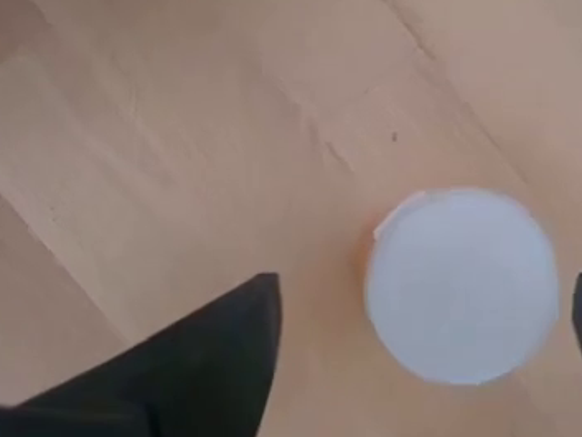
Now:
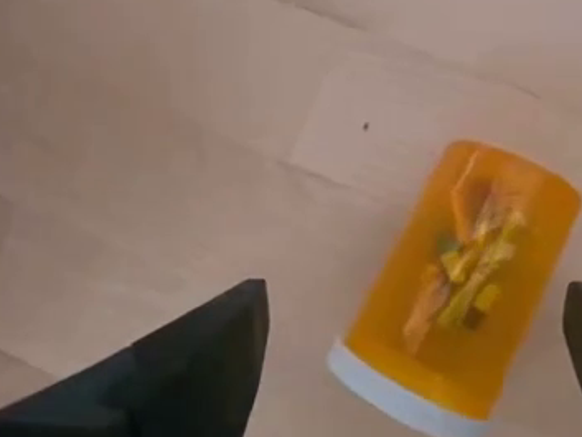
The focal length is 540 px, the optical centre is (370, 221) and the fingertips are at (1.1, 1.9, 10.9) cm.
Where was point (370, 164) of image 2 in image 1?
[384, 168]
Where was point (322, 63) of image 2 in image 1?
[387, 66]
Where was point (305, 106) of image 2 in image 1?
[356, 93]
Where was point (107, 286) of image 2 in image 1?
[96, 144]
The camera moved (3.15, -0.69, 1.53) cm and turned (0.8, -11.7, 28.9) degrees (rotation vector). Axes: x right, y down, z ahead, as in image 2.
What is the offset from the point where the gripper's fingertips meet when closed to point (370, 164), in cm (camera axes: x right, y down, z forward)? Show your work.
Same point in image 1: (384, 168)
Lens distortion: small
Without the rotation = (384, 168) rotated by (-0.8, 11.7, -28.9) degrees = (465, 146)
Disparity in x = 465 - 370 = 95 px
Pixels from centre = 465 - 370 = 95 px
Depth = (focal length * move right - pixels from centre * move ahead) / disparity = (540 * 3.15 - 95 * 1.53) / 95 = (1701 - 145.35) / 95 = 1555.65 / 95 = 16.4 cm
Right of the camera = (x - centre x) * depth / focal length = (370 - 370) * 16.4 / 540 = 0.0 cm
Down from the camera = (y - centre y) * depth / focal length = (164 - 221) * 16.4 / 540 = -1.7 cm
Offset = (right, down, depth) - fingertips = (0.0, -1.7, 16.4) - (1.1, 1.9, 10.9) = (-1.1, -3.6, 5.5) cm
Between the fingers? no
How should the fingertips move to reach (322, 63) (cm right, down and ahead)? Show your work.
Same point in image 1: (387, 66)
Lens distortion: small
Without the rotation = (387, 66) rotated by (-0.8, 11.7, -28.9) degrees = (418, 56)
Disparity in x = 418 - 322 = 96 px
Pixels from centre = 418 - 370 = 48 px
Depth = (focal length * move right - pixels from centre * move ahead) / disparity = (540 * 3.15 - 48 * 1.53) / 96 = (1701 - 73.44) / 96 = 1627.56 / 96 = 17.0 cm
Right of the camera = (x - centre x) * depth / focal length = (322 - 370) * 17.0 / 540 = -1.5 cm
Down from the camera = (y - centre y) * depth / focal length = (63 - 221) * 17.0 / 540 = -5.0 cm
Offset = (right, down, depth) - fingertips = (-1.5, -5.0, 17.0) - (1.1, 1.9, 10.9) = (-2.6, -6.9, 6.1) cm
Between the fingers? no
